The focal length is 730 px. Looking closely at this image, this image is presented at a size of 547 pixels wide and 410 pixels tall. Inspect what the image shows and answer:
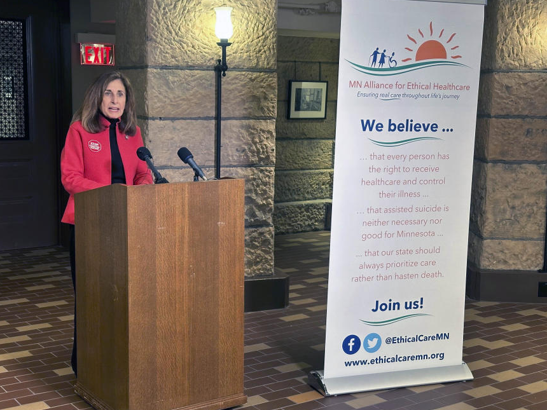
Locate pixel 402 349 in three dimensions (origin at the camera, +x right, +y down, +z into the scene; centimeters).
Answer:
(68, 76, 386)

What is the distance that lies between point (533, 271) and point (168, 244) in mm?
3404

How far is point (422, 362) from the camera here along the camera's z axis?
3917 mm

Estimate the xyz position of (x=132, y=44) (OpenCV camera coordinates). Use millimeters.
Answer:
(-925, -1052, 4823)

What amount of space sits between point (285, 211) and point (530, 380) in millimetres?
4326

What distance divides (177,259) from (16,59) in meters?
4.43

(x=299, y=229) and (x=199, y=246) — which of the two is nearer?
(x=199, y=246)

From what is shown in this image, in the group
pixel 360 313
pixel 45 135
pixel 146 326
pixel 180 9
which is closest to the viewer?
pixel 146 326

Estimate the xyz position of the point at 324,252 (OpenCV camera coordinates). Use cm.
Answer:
(50, 47, 722)

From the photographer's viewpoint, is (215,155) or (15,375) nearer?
(15,375)

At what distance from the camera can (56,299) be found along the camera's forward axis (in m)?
5.42

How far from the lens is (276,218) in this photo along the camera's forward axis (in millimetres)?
7996

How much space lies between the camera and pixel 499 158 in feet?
17.8

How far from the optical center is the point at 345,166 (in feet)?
11.7

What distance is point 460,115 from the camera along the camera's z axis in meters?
3.75

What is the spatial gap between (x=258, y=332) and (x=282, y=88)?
3.73 metres

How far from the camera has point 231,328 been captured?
3.39 meters

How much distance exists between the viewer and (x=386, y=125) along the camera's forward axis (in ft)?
11.8

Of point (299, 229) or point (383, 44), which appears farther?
point (299, 229)

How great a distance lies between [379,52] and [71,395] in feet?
7.45

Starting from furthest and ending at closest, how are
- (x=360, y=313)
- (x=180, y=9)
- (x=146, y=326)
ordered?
(x=180, y=9)
(x=360, y=313)
(x=146, y=326)

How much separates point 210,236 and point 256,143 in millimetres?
1890

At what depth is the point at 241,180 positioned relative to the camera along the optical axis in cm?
332
